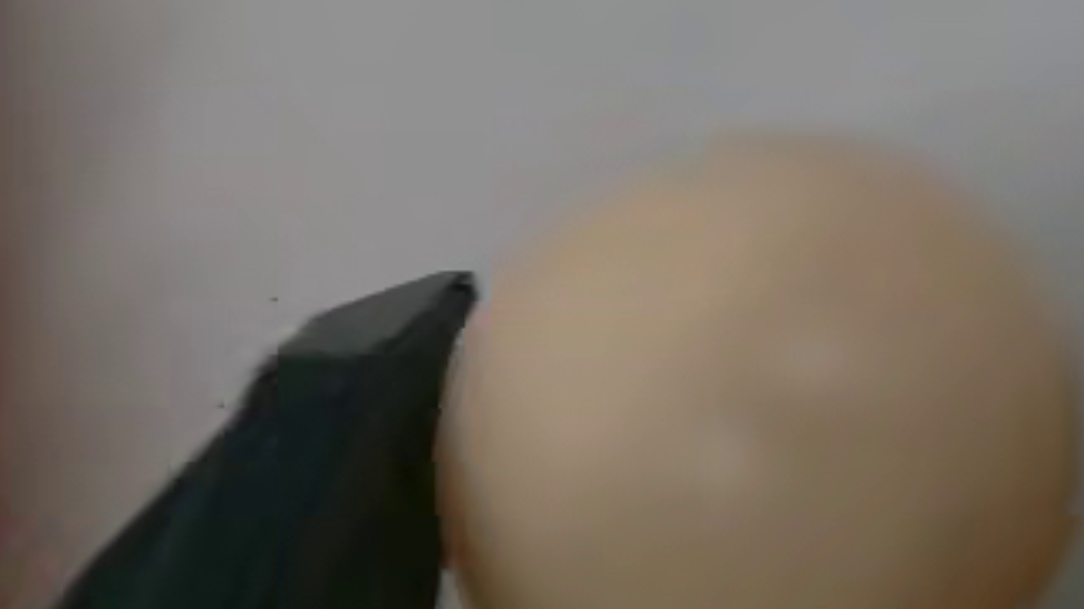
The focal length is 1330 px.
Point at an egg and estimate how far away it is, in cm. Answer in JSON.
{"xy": [761, 413], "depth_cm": 7.5}
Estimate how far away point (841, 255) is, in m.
0.080
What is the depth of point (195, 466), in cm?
7.3
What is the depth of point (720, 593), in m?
0.076
